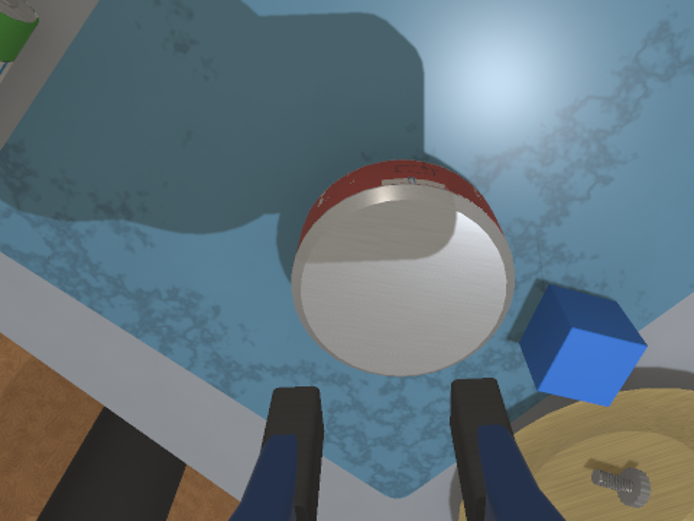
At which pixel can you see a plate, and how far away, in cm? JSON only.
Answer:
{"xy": [667, 443], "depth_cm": 28.4}

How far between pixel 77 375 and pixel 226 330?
0.258ft

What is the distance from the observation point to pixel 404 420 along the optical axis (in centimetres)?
28.7

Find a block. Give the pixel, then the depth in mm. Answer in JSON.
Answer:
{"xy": [580, 346], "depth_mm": 220}

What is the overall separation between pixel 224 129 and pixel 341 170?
1.85 inches

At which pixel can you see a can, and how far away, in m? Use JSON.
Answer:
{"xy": [402, 269], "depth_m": 0.205}

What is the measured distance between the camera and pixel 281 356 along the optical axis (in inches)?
10.64

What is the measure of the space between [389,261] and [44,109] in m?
0.141

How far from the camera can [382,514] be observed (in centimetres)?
32.3

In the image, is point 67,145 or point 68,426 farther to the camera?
point 68,426

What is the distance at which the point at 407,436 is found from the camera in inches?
11.51

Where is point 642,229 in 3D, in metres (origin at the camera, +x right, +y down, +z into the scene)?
(0.125, -0.013, 0.231)

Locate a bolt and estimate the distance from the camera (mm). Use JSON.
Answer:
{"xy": [626, 485], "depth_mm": 282}

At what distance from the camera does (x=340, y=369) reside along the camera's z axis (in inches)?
10.74

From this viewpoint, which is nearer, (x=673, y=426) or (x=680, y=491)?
(x=673, y=426)

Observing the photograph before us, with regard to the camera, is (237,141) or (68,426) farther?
(68,426)

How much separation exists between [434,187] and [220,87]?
0.088m

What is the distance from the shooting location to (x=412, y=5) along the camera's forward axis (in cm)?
19.5

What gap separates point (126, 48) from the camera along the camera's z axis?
20.7 centimetres

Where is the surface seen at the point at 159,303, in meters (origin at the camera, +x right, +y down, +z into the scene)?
(-0.083, 0.019, 0.258)

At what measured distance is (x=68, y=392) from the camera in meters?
0.695
